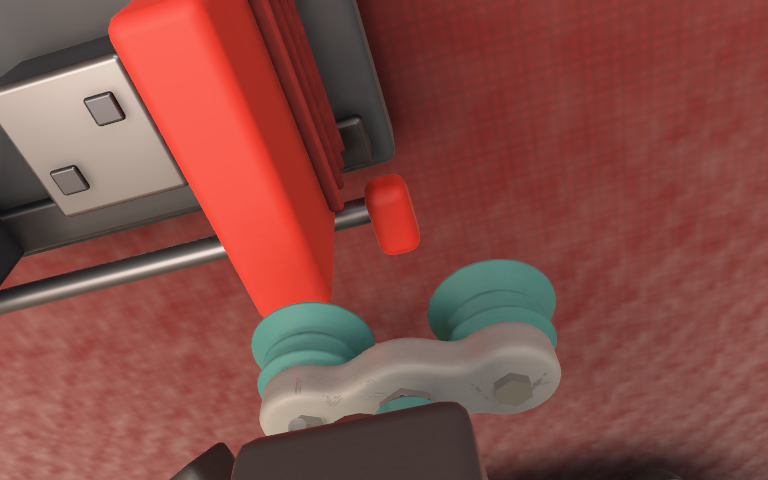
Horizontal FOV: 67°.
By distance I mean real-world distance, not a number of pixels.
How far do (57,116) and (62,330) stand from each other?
0.216 m

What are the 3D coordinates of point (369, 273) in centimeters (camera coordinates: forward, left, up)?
(37.4, 0.9, -2.2)

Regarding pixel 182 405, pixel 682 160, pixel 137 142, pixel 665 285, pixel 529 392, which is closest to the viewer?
pixel 529 392

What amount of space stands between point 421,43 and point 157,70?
6.78 inches

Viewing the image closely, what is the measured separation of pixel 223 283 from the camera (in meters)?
0.373

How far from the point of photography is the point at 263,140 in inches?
6.33

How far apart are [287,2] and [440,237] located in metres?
0.178

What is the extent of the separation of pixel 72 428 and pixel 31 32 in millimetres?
326

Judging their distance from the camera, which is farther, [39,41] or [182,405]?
[182,405]

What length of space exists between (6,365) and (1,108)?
0.849 feet

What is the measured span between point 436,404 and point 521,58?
0.843 feet

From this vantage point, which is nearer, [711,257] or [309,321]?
[309,321]

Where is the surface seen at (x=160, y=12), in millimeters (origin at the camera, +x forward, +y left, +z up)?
(137, 53, 54)

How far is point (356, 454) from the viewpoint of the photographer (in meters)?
0.071

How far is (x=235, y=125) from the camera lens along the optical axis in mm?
154

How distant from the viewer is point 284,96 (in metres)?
0.197

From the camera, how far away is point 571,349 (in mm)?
426

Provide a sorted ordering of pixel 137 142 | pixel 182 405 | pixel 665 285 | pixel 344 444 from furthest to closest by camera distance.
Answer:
pixel 182 405
pixel 665 285
pixel 137 142
pixel 344 444

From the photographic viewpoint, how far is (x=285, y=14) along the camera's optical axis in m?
0.212

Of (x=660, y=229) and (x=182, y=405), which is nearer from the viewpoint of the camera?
(x=660, y=229)

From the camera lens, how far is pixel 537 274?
0.467 feet

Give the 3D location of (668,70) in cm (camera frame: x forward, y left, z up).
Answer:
(30.4, -14.8, 8.8)

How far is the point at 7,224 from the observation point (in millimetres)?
289
